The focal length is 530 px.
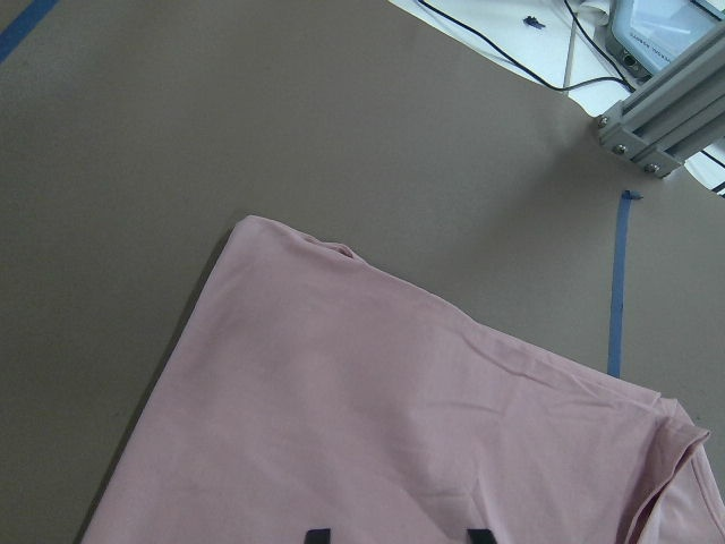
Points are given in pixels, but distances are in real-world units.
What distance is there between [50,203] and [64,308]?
5.3 cm

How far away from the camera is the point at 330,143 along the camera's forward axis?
324 millimetres

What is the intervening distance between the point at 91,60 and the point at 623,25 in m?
0.636

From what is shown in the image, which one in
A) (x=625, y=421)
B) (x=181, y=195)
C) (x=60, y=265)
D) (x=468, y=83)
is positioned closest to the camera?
(x=60, y=265)

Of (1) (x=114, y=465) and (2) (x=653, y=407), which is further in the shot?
(2) (x=653, y=407)

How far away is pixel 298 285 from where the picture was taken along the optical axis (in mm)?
280

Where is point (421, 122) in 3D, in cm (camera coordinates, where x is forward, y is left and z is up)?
(36.0, -4.0, 10.4)

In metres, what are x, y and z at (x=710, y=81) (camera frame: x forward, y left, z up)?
(0.346, -0.230, 0.128)

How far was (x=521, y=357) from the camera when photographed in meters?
0.316

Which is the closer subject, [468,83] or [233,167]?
[233,167]

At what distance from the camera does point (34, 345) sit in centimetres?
22.6

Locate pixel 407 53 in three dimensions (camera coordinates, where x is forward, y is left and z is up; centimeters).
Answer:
(37.9, -3.2, 15.9)

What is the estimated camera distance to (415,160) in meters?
0.345

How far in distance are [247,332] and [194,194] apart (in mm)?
80

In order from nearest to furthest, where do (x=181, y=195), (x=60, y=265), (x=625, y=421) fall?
(x=60, y=265)
(x=181, y=195)
(x=625, y=421)

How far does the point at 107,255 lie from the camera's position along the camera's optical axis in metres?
0.251

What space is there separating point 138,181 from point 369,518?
0.664 feet

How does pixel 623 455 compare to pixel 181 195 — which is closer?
pixel 181 195

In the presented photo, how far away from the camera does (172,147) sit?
0.284 metres

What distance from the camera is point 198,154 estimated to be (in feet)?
0.947

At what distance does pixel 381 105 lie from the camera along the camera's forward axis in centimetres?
35.1

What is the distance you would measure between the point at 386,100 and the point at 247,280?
0.542 ft

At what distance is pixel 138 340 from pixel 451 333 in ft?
0.545
